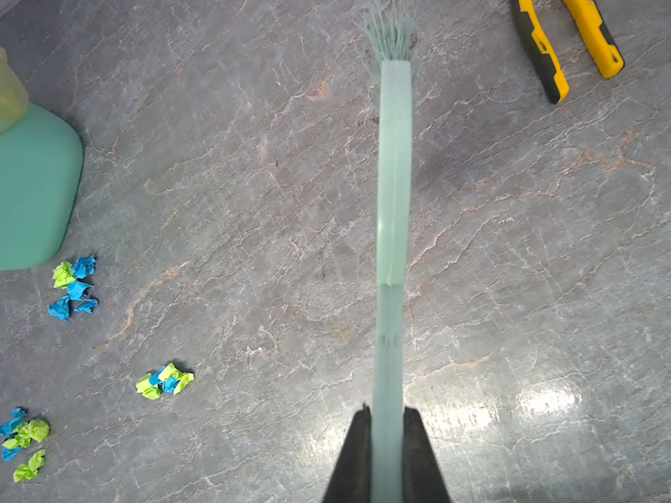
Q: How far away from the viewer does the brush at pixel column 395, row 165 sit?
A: 95 millimeters.
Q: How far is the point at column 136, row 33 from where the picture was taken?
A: 416 millimeters.
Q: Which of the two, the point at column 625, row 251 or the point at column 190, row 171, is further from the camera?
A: The point at column 190, row 171.
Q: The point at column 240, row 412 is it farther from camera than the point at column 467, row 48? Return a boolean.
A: True
